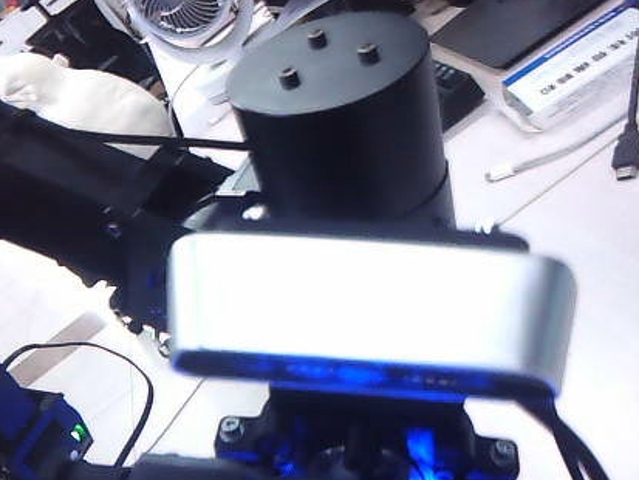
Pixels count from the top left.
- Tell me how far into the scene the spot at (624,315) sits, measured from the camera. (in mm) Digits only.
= 436
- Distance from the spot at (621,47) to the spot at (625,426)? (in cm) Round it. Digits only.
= 39
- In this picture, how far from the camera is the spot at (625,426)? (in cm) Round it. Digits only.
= 38
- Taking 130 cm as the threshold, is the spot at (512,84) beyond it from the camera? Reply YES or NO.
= NO.
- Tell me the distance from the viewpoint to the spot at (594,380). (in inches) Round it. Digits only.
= 16
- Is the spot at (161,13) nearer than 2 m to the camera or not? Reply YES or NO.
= YES.
